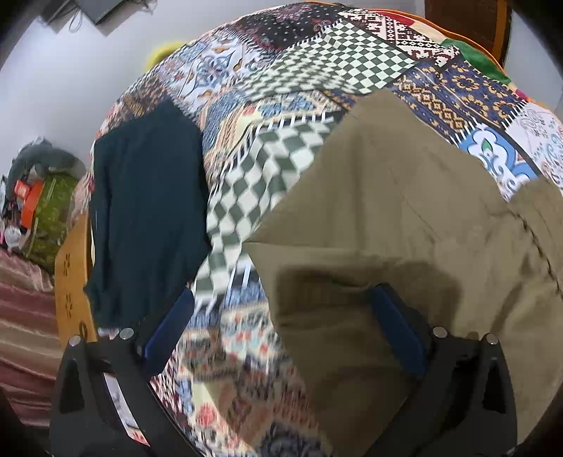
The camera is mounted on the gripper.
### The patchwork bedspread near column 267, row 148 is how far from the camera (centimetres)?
Estimated at 15.3 centimetres.

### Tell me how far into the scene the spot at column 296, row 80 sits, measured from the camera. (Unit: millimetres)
Depth: 222 millimetres.

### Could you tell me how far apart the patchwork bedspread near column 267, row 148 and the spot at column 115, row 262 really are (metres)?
Straight line: 0.241 metres.

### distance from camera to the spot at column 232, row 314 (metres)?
Depth: 0.113 metres.

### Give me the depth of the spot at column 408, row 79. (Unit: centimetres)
It's roughly 20.6 centimetres from the lens.

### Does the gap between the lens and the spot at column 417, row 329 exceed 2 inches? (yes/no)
Yes.

